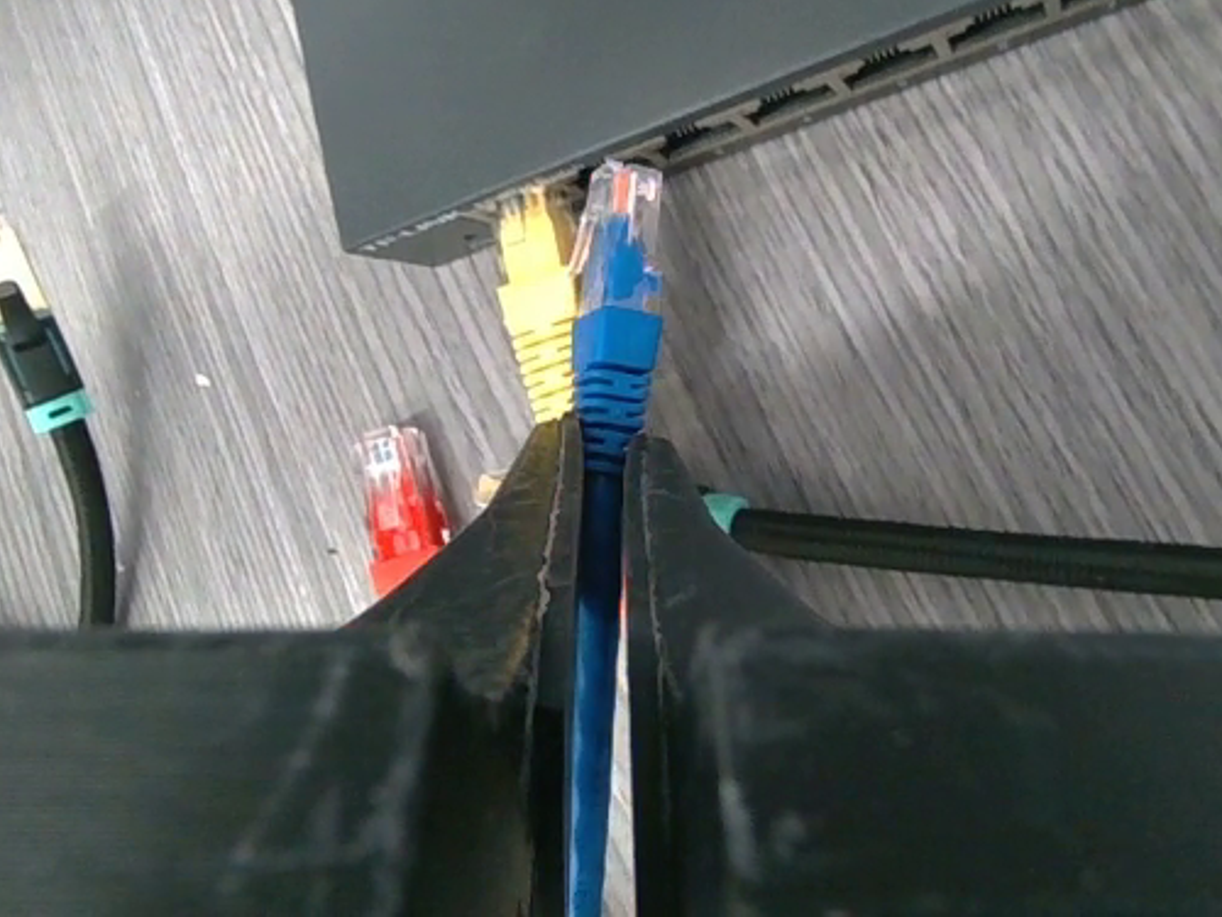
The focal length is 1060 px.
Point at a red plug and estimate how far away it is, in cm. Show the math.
Position in the image: (404, 500)
Edge pixels: (367, 513), (444, 504)
Span in pixels = √((444 − 367)² + (513 − 504)²) = 78 px
Real span ≈ 1.3 cm
Depth = focal length × real span / span in pixels = 1060 × 1.3 / 78 = 17.7 cm
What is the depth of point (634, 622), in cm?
8.4
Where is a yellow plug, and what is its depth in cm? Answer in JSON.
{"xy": [541, 294], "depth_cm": 16.0}
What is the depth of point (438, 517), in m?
0.185
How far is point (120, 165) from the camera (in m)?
0.225
